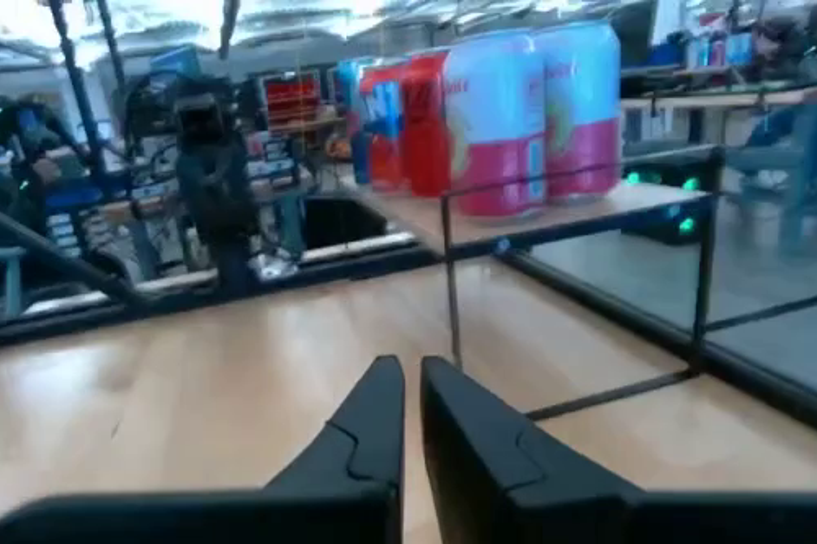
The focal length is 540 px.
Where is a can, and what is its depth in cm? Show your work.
Location: (495, 66)
Edges: (493, 31), (493, 216)
Span in the image = 216 - 31 = 185 px
Real span: about 11.8 cm
Depth = focal length * real span / span in the image = 540 * 11.8 / 185 = 34.4 cm
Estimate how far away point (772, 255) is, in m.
2.539
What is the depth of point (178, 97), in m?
0.578
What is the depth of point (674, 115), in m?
3.090
